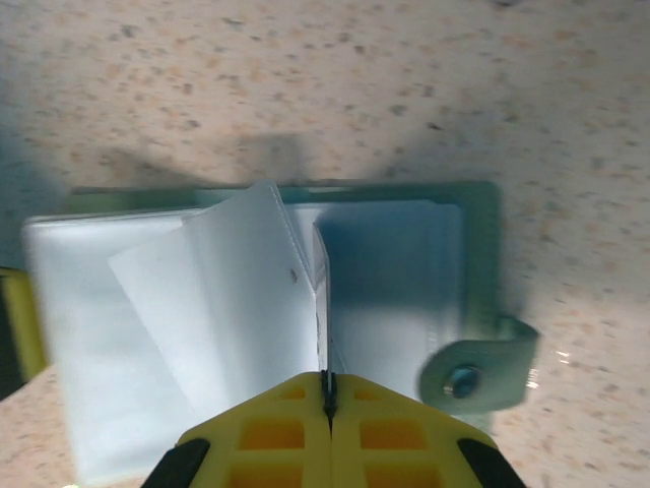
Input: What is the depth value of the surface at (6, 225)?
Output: The surface at (6, 225) sits about 17.2 centimeters away.
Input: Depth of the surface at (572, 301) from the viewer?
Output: Looks like 11.9 centimeters.
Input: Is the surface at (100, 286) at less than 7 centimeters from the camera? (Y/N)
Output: N
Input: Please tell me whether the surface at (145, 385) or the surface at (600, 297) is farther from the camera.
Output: My answer is the surface at (145, 385).
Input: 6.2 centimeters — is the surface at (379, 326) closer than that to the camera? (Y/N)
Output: N
